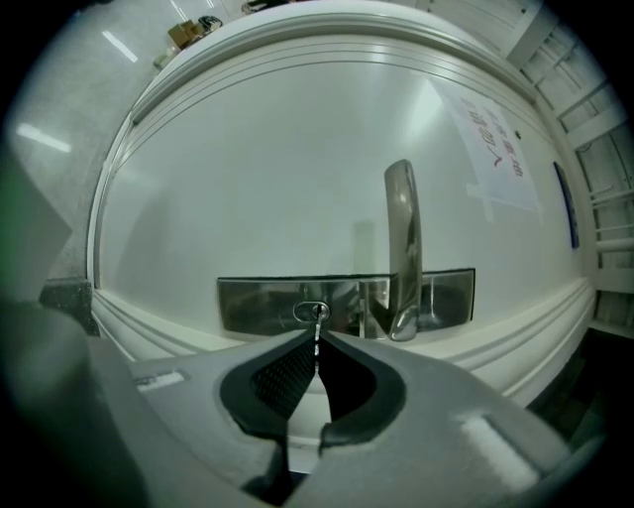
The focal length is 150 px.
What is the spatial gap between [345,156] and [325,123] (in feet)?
0.212

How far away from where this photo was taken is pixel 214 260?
166 mm

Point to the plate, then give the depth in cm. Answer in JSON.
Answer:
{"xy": [447, 293], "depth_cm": 13.0}

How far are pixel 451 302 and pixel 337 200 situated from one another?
0.171 metres

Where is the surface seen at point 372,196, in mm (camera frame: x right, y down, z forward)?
(61, -60, 153)

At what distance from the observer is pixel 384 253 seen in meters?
0.148

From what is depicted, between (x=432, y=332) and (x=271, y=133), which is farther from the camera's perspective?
(x=271, y=133)

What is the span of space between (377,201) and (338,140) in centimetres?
9.5

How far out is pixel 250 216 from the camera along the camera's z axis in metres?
0.166

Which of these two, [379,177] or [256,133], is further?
[256,133]

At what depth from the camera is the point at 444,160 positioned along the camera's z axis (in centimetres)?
14.6

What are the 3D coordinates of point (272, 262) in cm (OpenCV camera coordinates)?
(-4.8, 1.2, 15.9)

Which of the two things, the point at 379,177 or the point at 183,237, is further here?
the point at 183,237

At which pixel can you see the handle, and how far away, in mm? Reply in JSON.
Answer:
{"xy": [402, 238], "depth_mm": 93}

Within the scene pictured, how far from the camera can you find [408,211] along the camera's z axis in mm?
89

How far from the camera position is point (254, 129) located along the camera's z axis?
0.179 metres

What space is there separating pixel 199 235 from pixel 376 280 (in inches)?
8.89

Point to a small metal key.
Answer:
[318, 324]

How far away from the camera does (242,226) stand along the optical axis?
16.6cm

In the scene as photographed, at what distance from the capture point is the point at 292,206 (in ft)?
0.530
